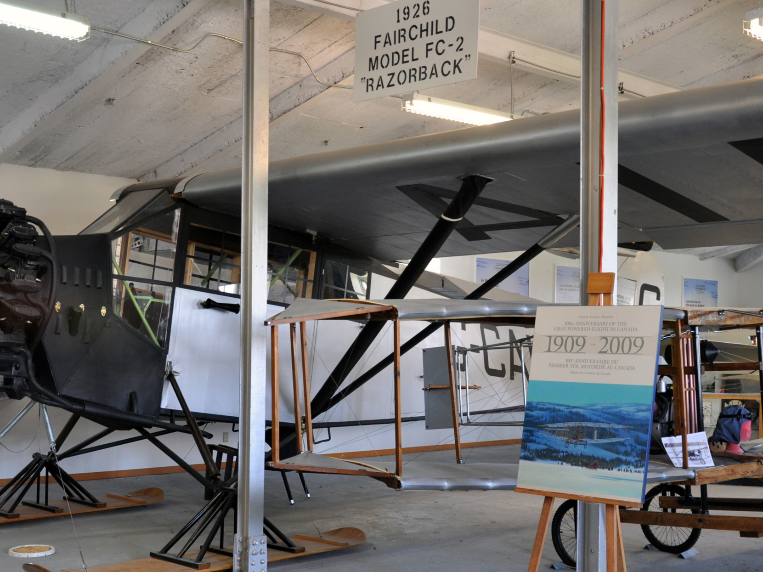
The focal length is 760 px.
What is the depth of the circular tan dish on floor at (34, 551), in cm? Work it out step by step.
Edges: (8, 551), (55, 551)
Physical span ≈ 32.3 cm
Apparent span = 55 - 8 = 47 px
Distance from the camera = focal length · physical span / apparent span = 760 · 32.3 / 47 = 522.3 cm
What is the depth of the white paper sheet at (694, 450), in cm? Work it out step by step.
Edges: (664, 449), (710, 450)
Physical span ≈ 25.2 cm
Apparent span = √((710 - 664)² + (450 - 449)²) = 46 px
Distance from the camera = focal length · physical span / apparent span = 760 · 25.2 / 46 = 416.3 cm
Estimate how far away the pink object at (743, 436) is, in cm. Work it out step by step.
Edges: (748, 420), (733, 454)
Physical span ≈ 24.0 cm
Apparent span = √((748 - 733)² + (454 - 420)²) = 37 px
Distance from the camera = focal length · physical span / apparent span = 760 · 24.0 / 37 = 493.0 cm
